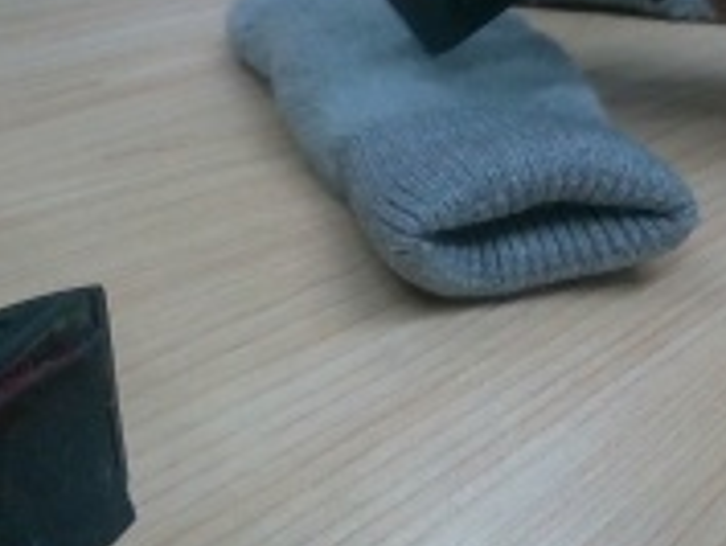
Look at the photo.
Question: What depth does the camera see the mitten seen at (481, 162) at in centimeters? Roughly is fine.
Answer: about 21 cm

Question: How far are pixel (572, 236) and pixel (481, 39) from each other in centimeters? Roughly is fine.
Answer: about 10 cm

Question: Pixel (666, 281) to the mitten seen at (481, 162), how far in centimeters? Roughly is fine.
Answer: about 6 cm

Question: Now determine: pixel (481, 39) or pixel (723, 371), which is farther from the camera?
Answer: pixel (481, 39)

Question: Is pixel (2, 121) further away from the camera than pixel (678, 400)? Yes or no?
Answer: yes

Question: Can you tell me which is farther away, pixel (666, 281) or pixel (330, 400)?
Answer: pixel (666, 281)

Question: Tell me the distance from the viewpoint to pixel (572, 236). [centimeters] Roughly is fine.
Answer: about 22 cm

